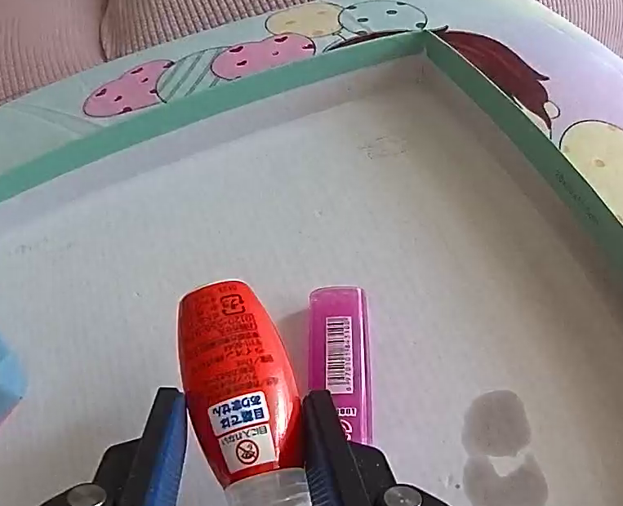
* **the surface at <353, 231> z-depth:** 8 inches
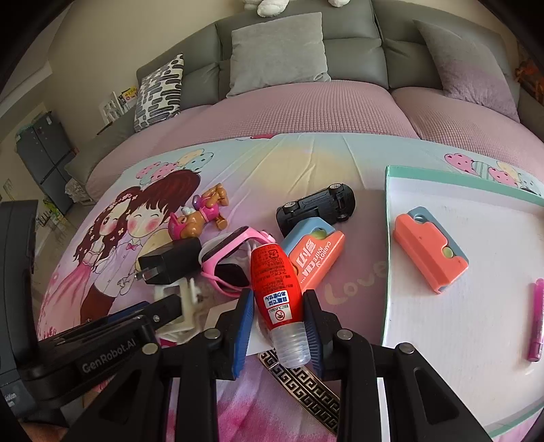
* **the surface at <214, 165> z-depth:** 12 inches
